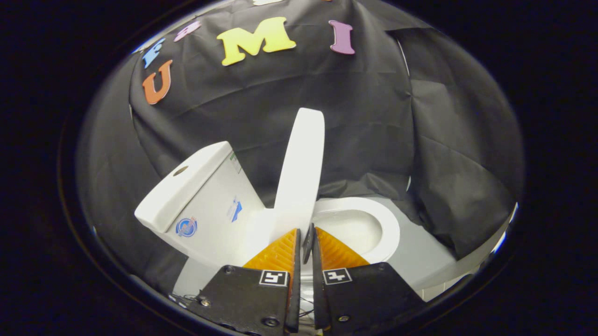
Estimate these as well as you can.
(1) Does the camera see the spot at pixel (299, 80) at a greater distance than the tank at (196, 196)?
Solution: yep
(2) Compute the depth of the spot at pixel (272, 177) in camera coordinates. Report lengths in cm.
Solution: Its depth is about 110.7cm.
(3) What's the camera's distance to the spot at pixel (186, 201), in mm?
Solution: The depth is 217mm.
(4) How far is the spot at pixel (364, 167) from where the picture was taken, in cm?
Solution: The depth is 104.6cm.
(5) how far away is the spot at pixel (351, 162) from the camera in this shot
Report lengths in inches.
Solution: About 40.9in from the camera.
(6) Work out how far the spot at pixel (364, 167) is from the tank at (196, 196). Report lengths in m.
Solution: Roughly 1.046m.
